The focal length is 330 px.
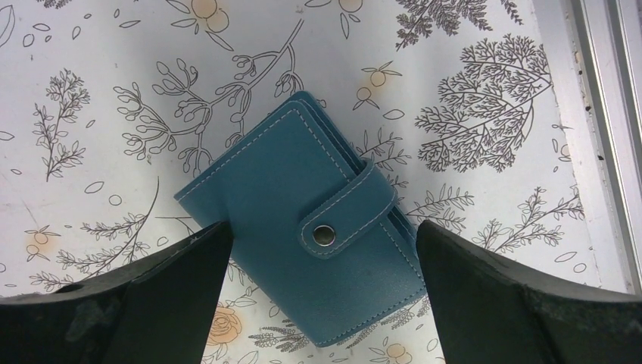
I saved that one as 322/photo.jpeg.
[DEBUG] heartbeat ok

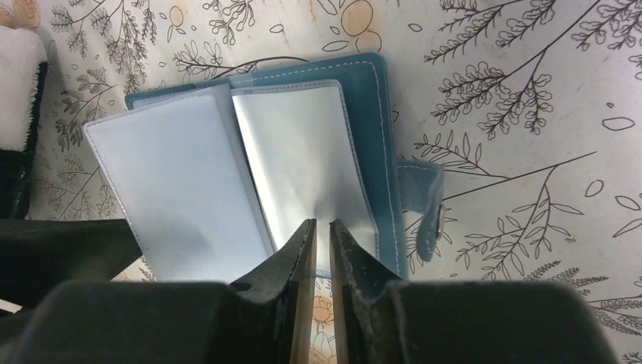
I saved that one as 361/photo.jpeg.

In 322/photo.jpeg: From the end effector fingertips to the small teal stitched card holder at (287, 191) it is 1 inch.
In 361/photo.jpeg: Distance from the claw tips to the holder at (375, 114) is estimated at 2 inches.
